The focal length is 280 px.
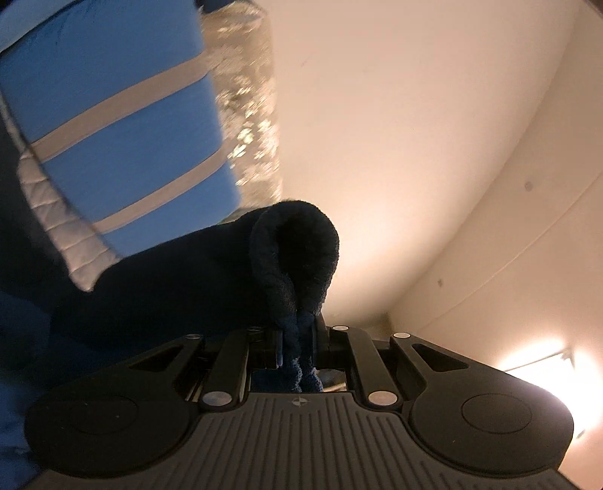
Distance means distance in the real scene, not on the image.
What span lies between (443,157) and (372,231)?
568 millimetres

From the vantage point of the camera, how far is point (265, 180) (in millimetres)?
797

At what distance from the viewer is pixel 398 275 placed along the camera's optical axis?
2.243m

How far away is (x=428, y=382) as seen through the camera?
0.208ft

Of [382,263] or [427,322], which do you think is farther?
[427,322]

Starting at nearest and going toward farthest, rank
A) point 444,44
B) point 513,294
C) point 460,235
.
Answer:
point 444,44
point 513,294
point 460,235

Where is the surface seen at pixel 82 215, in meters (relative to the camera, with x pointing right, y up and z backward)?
(-0.404, 0.071, -0.405)

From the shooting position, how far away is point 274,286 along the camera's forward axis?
0.110 metres

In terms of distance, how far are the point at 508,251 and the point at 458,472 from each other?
6.570 feet

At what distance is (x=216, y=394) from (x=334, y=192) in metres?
1.171

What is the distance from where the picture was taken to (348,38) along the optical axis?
0.629 m

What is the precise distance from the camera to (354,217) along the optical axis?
137.2 centimetres

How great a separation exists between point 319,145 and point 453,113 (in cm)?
61.2

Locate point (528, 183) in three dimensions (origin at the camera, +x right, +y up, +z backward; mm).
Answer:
(1310, 407, -1192)

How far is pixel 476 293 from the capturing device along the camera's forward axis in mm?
1897

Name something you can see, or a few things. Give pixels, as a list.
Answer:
- dark blue fleece garment (294,249)

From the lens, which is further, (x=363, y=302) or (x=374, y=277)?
(x=363, y=302)

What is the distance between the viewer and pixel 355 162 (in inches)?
42.12
